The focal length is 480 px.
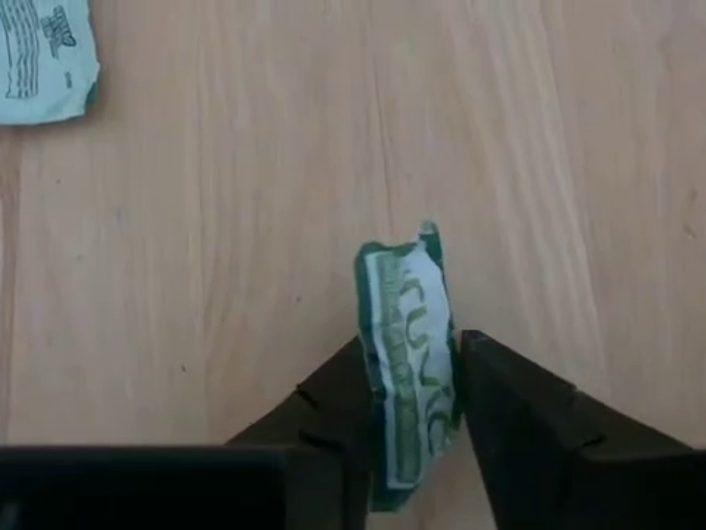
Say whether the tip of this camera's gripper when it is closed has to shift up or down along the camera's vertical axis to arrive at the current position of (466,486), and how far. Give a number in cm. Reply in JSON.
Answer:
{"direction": "down", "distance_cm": 2.9}

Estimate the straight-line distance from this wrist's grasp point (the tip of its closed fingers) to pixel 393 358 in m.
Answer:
0.024

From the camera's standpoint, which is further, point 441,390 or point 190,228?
point 190,228

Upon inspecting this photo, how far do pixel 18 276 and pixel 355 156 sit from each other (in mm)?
83

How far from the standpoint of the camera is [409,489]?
8.6 centimetres

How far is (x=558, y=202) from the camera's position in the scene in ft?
0.365

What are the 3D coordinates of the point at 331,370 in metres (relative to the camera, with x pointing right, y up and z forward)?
(-0.004, -0.018, 0.083)

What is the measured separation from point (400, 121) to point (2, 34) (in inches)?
4.01

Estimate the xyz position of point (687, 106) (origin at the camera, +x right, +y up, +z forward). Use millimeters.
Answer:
(83, 39, 114)

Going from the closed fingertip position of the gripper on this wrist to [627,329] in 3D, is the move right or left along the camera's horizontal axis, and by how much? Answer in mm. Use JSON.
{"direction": "right", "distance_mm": 48}

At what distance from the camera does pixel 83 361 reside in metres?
0.108

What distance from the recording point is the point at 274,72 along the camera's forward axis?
11.9cm

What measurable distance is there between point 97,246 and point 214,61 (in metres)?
0.053

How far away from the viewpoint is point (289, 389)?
4.17 inches

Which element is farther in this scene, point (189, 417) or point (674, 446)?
point (189, 417)

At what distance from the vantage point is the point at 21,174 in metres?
0.117

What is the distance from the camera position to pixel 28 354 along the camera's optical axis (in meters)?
0.109

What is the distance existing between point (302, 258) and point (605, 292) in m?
0.070

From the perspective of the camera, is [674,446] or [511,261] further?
[511,261]

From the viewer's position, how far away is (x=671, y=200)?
110 mm

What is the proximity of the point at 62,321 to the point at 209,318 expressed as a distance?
34mm

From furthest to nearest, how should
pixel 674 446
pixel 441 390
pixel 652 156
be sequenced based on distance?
1. pixel 652 156
2. pixel 441 390
3. pixel 674 446

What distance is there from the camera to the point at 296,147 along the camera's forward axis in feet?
0.379

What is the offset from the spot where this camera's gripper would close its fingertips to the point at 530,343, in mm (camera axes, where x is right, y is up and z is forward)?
(25, 1, -3)

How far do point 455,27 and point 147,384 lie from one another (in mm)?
114

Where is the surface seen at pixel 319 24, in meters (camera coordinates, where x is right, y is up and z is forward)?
(-0.008, 0.061, 0.121)

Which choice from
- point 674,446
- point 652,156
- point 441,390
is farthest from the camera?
point 652,156
